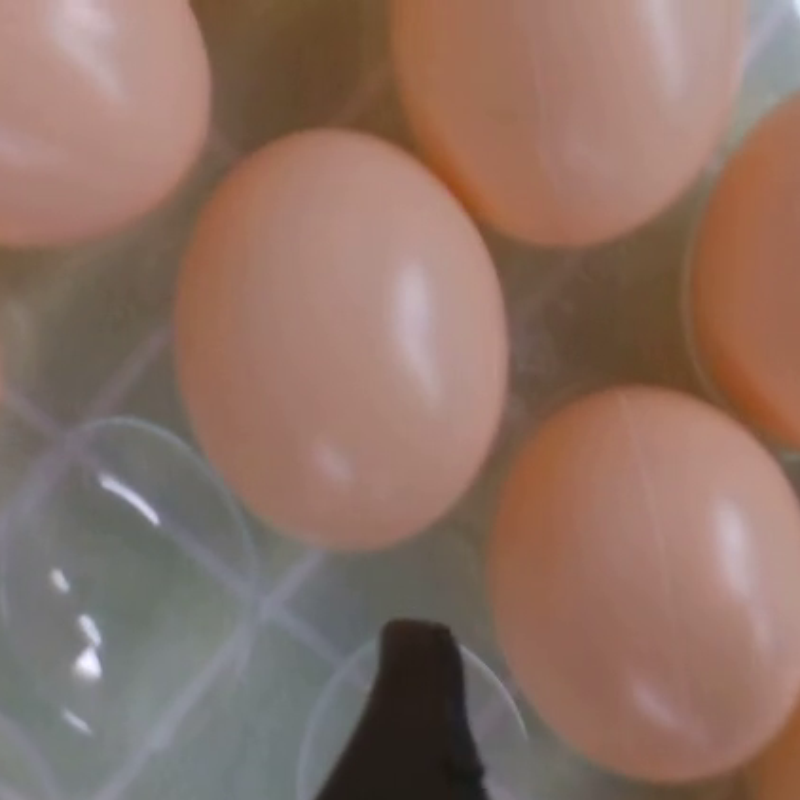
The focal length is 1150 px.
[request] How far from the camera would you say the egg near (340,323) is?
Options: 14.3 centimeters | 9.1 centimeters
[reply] 14.3 centimeters
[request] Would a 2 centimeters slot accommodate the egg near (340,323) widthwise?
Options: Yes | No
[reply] No
